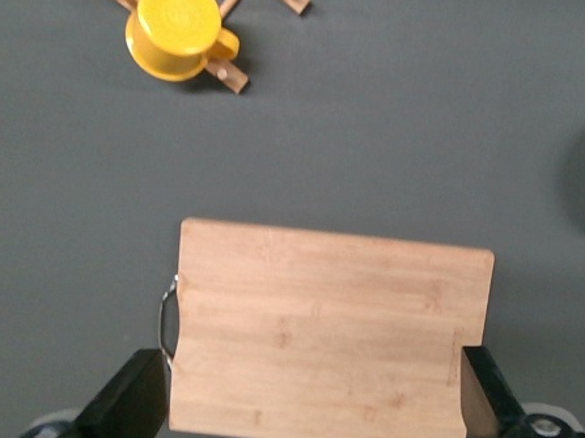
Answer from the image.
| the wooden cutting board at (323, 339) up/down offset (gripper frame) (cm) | down: 13.2 |
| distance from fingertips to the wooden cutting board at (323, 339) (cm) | 39.3 |
